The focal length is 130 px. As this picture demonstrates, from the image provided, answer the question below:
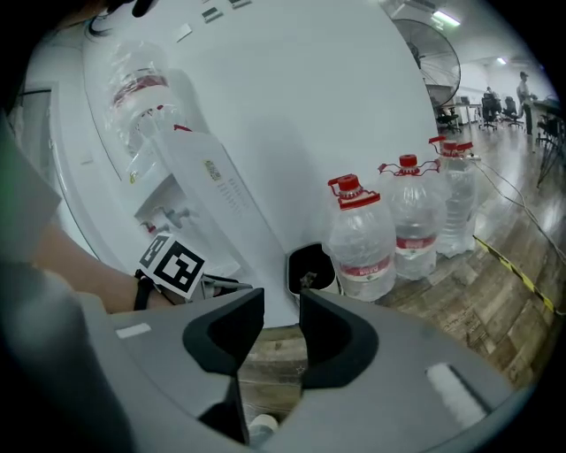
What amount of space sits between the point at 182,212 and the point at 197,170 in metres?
0.12

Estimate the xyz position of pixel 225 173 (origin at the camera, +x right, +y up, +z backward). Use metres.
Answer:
(-0.186, 0.162, -0.403)

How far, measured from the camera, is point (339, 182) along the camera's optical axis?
0.39 m

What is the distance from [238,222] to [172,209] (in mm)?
180

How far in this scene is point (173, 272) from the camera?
0.14 m

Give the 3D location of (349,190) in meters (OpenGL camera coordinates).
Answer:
(0.204, 0.099, -0.370)

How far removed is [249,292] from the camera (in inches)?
3.75

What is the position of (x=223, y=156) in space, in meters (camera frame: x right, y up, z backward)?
(-0.212, 0.244, -0.431)

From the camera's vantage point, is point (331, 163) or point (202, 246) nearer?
point (202, 246)

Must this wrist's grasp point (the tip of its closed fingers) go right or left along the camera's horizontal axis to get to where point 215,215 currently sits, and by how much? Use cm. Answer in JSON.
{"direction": "left", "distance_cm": 14.8}

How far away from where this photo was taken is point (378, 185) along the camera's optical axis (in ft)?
1.42

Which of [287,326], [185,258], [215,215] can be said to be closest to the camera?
[185,258]

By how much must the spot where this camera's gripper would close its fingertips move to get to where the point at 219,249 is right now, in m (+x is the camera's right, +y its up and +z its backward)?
(-0.170, -0.020, -0.251)

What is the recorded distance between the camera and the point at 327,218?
440 millimetres

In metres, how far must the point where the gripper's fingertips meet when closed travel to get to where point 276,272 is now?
0.41

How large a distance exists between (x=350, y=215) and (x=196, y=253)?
37.8cm

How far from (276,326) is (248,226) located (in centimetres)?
51.0

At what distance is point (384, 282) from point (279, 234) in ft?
1.64

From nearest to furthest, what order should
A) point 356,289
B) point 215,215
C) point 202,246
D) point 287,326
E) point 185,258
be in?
point 185,258
point 215,215
point 202,246
point 356,289
point 287,326

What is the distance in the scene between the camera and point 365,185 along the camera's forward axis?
1.648 feet

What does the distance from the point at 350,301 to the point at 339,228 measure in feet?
1.06

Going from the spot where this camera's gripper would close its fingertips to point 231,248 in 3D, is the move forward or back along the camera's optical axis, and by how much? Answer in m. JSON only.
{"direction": "forward", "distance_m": 0.218}

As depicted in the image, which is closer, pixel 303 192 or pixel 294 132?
pixel 294 132

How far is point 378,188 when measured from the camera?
425 millimetres

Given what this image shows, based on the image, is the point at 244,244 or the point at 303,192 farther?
the point at 303,192

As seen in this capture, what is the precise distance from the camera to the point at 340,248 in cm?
37.3

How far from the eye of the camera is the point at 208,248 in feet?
1.19
